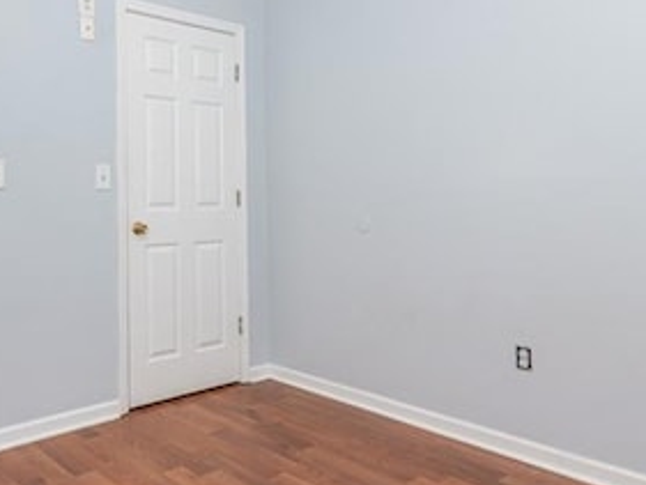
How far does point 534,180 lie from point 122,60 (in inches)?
73.1

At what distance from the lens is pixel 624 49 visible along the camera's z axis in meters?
2.46

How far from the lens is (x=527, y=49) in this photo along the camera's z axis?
2659 mm

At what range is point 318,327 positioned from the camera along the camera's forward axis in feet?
11.2

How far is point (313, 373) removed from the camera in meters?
3.43

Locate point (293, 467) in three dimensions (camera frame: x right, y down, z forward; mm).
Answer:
(-143, 871, 2443)

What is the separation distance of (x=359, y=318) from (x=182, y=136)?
4.27 ft

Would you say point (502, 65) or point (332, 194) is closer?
point (502, 65)

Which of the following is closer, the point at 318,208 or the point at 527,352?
the point at 527,352

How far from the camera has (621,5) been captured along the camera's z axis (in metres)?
2.45

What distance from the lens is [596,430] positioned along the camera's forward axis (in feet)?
8.47

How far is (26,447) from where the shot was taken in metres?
2.36

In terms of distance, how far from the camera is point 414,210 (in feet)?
9.86

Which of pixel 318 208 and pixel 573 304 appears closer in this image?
pixel 573 304

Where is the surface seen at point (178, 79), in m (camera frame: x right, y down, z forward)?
(-0.76, -0.86, 3.06)

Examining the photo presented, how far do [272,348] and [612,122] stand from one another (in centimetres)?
203

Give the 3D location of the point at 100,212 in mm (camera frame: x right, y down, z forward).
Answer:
(-1047, -138, 2681)

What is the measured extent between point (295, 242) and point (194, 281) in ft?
2.07

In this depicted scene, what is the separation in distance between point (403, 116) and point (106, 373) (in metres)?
1.85

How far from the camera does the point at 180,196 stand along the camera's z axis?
122 inches

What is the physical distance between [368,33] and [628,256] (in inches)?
59.0
